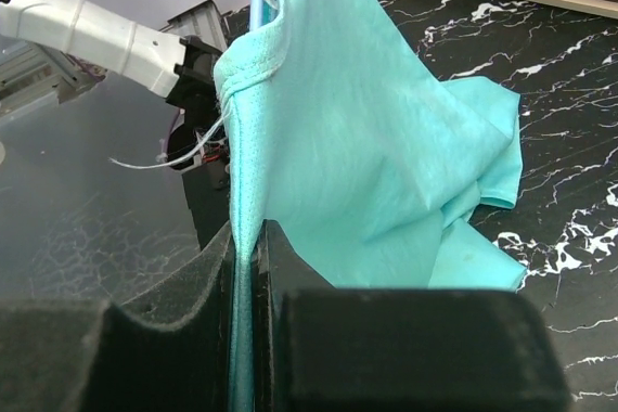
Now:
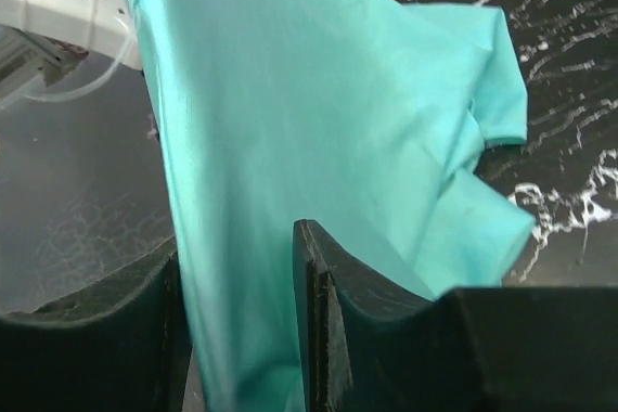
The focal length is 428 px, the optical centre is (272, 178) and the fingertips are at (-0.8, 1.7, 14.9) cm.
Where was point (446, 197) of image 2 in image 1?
[446, 244]
